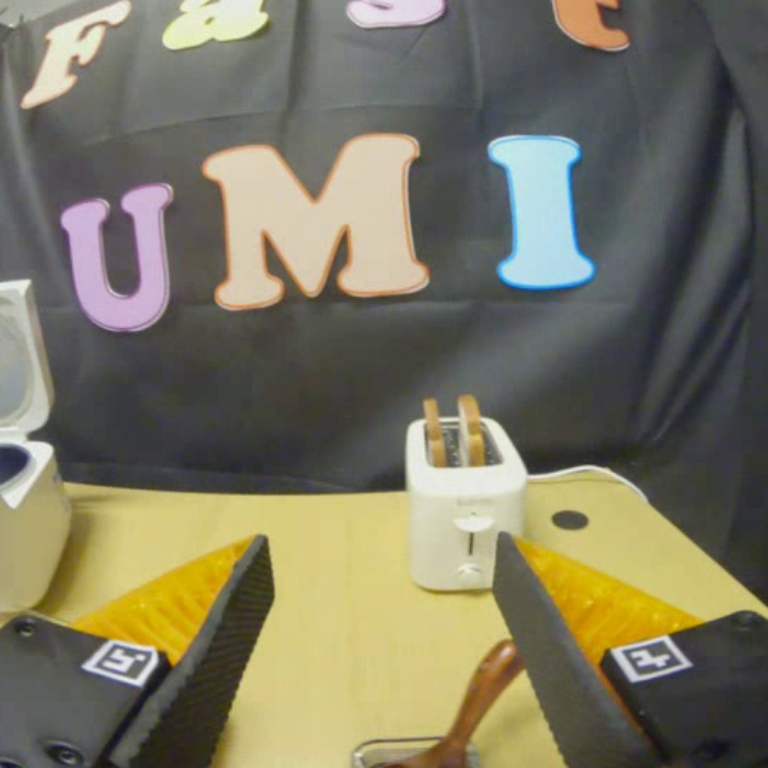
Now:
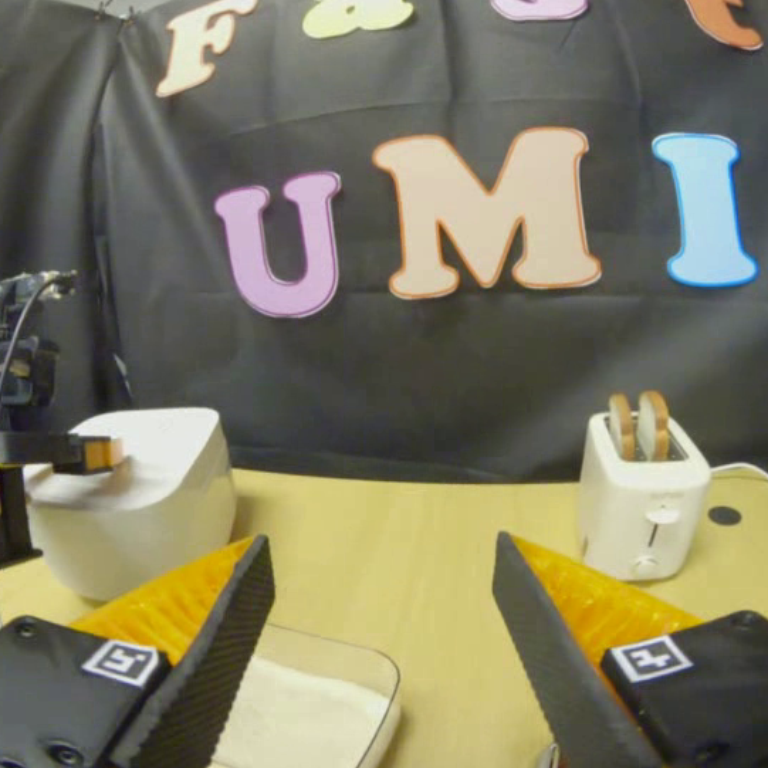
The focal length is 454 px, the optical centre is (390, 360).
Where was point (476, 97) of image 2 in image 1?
[312, 105]
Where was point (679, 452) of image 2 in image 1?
[495, 456]
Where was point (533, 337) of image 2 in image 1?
[361, 345]
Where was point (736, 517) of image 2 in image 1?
[582, 521]
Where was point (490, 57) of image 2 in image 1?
[333, 65]
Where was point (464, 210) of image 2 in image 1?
[289, 220]
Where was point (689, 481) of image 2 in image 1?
[503, 486]
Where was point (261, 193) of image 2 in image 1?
[102, 206]
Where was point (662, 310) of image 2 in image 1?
[494, 314]
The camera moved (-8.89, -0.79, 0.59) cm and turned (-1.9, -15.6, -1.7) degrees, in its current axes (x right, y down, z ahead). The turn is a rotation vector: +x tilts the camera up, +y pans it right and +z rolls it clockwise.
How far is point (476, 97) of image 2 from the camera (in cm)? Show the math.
In image 1: (312, 105)
Lens distortion: too large to triangulate
Depth ≈ 66.1 cm
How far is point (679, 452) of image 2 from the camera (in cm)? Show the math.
In image 1: (495, 456)
Lens distortion: too large to triangulate
Depth ≈ 44.7 cm
